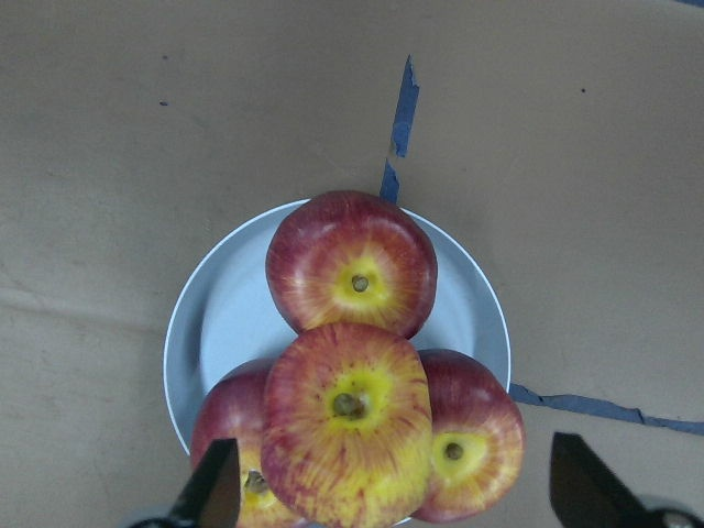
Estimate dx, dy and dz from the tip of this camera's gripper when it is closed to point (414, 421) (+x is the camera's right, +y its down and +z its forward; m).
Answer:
(0.007, -0.007, 0.004)

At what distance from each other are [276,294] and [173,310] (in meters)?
0.09

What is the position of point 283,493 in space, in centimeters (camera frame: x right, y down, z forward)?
(-2.3, 7.3, 16.4)

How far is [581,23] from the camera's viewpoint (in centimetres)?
27.6

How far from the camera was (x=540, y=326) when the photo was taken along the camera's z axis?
0.29 m

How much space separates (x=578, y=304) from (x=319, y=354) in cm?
18.2

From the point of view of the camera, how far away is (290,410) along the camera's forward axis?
16.8 centimetres

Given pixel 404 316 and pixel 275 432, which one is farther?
pixel 404 316

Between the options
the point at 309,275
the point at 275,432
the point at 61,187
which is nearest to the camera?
the point at 275,432

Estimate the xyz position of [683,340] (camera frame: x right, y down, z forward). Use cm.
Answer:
(19.2, 4.3, 29.6)

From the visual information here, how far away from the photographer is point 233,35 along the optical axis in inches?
10.55

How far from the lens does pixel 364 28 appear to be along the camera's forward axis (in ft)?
0.89

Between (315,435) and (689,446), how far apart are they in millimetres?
259

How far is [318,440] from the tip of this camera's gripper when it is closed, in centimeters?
2.3

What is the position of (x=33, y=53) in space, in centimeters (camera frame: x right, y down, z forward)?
(-16.6, -11.0, 26.4)

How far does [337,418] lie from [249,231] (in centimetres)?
12.6

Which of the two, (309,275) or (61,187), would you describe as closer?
(309,275)

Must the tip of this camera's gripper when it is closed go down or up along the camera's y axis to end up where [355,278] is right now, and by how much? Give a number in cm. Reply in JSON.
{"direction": "up", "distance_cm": 5.2}

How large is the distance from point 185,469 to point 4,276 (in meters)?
0.14

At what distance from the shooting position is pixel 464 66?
276 millimetres

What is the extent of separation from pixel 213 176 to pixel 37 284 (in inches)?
4.39

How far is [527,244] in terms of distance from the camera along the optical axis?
0.939 feet

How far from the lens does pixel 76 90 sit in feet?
0.87

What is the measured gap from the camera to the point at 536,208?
285mm

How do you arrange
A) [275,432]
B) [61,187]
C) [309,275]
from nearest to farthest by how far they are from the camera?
[275,432] < [309,275] < [61,187]

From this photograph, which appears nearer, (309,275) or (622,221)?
(309,275)

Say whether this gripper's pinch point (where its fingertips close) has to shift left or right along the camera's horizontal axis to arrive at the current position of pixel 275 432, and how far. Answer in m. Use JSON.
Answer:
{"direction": "left", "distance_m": 0.038}
